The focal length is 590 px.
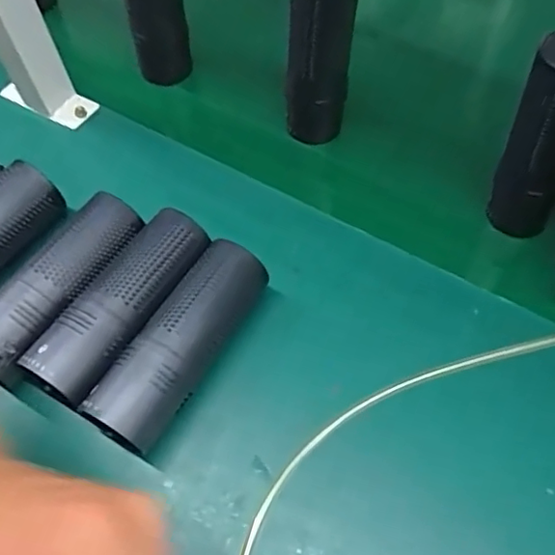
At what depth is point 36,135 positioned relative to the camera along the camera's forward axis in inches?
24.25

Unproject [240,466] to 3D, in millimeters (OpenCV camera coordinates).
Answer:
(-26, 135, 417)

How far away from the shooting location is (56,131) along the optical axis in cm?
61.8

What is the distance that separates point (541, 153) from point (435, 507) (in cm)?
27.8

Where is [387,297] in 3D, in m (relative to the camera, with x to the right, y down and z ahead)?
(0.093, 0.017, 0.499)

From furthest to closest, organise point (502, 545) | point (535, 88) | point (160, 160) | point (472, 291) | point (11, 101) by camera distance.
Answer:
point (11, 101), point (160, 160), point (472, 291), point (535, 88), point (502, 545)

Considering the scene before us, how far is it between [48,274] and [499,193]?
0.370 metres

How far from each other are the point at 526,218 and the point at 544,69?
140 millimetres

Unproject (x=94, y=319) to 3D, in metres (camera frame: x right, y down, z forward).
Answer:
(-0.131, 0.031, 0.435)

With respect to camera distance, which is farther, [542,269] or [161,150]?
[161,150]

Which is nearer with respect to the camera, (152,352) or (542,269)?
(152,352)

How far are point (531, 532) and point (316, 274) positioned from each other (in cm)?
25.9

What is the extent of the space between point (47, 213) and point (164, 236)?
0.117 meters

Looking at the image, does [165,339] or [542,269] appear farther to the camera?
[542,269]

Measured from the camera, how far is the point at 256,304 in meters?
0.477

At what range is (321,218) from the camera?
1.746 feet

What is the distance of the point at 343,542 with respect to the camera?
1.283 ft

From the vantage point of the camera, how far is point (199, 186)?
0.559 m

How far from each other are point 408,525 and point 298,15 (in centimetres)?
40.5

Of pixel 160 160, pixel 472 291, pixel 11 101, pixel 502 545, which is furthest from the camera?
pixel 11 101

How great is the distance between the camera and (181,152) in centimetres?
58.2

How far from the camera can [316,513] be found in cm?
40.1

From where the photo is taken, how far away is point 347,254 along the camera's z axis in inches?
20.40
